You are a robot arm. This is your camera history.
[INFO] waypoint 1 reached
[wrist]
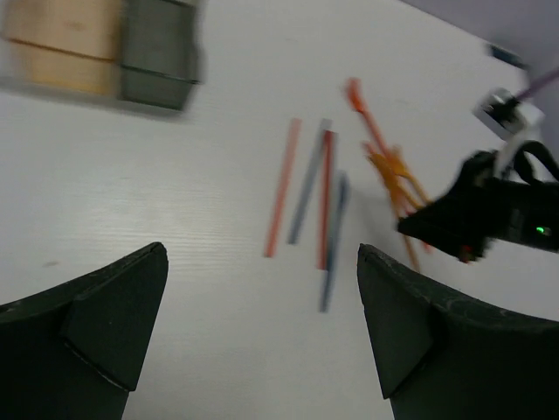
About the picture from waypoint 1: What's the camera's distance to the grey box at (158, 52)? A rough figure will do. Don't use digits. three hundred ninety-one millimetres
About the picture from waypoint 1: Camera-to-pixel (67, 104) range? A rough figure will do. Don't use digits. three hundred thirty-nine millimetres
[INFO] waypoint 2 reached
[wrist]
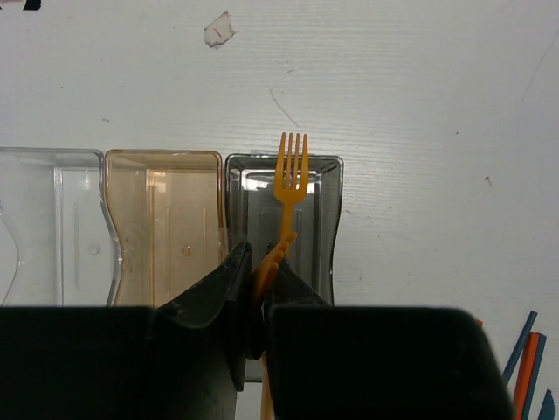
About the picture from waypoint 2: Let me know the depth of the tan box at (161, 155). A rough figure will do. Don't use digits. two hundred ninety-seven millimetres
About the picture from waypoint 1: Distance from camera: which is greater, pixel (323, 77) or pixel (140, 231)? pixel (323, 77)
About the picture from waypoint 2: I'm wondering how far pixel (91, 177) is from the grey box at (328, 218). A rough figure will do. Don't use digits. two hundred ten millimetres
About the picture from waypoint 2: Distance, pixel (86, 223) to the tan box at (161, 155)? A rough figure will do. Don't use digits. ninety-one millimetres
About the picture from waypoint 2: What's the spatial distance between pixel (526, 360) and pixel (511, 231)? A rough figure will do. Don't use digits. one hundred sixteen millimetres
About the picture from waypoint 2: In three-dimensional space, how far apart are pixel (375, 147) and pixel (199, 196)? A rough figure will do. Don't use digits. one hundred fifty-nine millimetres
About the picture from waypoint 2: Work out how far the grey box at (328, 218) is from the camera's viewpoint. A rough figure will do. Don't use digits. two hundred ninety-seven millimetres
